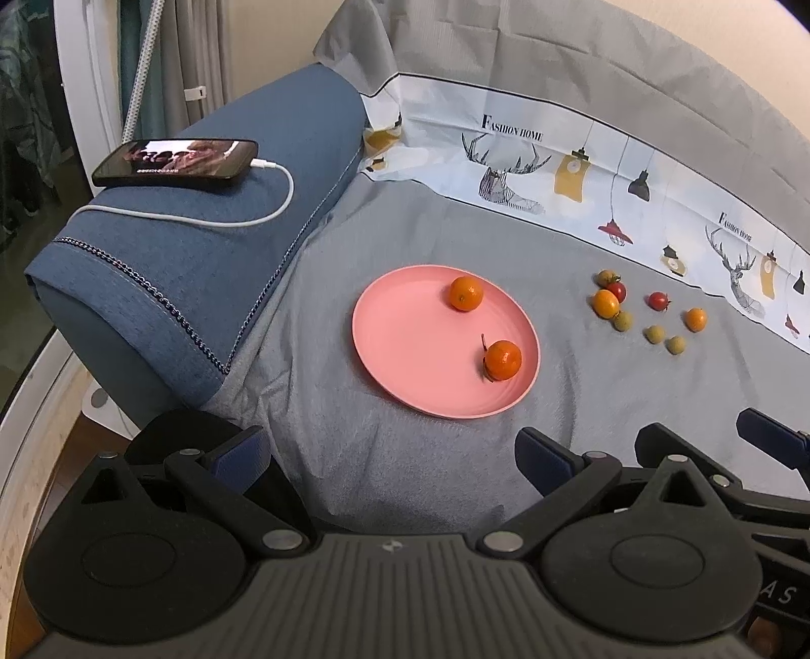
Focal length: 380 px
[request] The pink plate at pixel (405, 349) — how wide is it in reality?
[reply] ~19.4cm.
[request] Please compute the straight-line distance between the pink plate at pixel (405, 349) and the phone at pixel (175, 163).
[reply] ~28.5cm.
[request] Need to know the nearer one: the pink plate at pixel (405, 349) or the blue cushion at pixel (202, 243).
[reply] The blue cushion.
